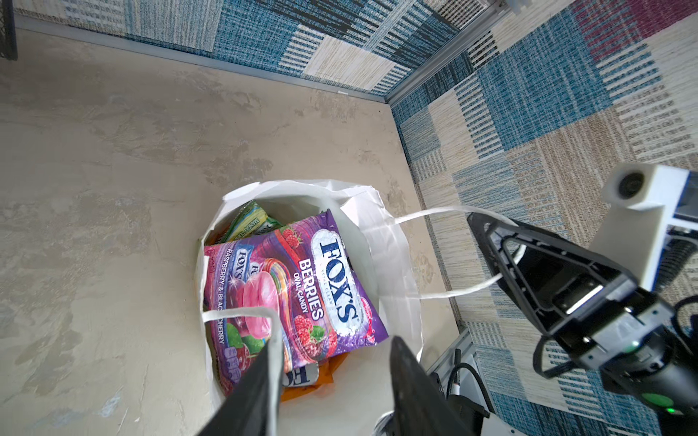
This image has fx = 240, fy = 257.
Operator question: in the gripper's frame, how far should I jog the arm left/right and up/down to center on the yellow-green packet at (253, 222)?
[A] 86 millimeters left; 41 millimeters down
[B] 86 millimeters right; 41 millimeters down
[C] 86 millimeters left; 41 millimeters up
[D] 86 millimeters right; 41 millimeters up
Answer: A
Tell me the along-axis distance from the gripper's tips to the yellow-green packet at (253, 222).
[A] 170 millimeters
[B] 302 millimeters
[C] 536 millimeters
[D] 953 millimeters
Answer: A
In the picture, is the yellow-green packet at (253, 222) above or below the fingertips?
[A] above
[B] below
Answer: A
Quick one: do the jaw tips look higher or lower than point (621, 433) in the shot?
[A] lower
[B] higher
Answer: B
